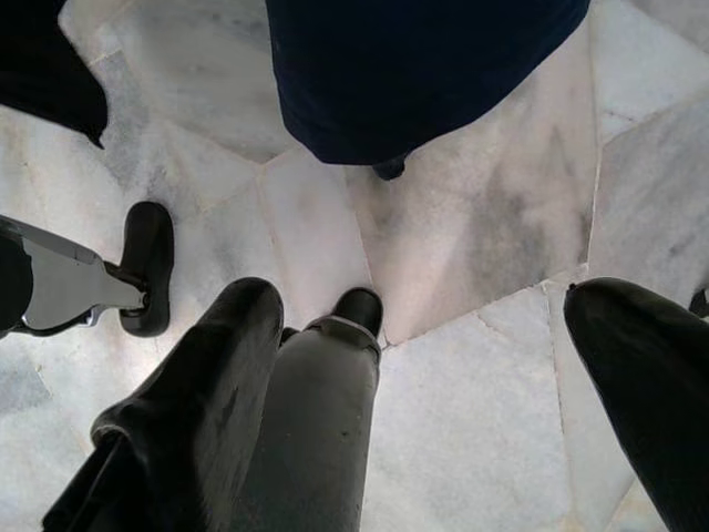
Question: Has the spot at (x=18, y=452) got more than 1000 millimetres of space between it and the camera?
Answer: No

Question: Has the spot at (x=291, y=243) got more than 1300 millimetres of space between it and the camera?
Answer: No

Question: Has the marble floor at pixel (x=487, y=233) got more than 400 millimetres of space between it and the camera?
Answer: Yes

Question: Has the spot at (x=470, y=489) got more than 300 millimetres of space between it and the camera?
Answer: Yes

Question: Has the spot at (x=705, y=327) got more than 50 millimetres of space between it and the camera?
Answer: Yes

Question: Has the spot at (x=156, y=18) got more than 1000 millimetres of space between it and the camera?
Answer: No

